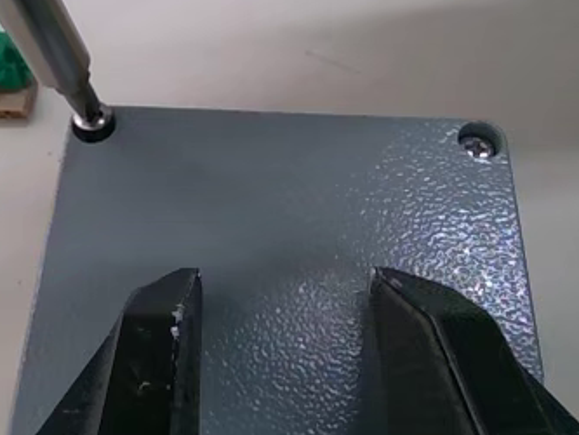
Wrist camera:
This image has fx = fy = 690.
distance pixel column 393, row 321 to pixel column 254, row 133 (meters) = 0.04
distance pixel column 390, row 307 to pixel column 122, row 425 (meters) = 0.04
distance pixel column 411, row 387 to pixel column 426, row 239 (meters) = 0.04
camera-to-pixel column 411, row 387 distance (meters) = 0.08
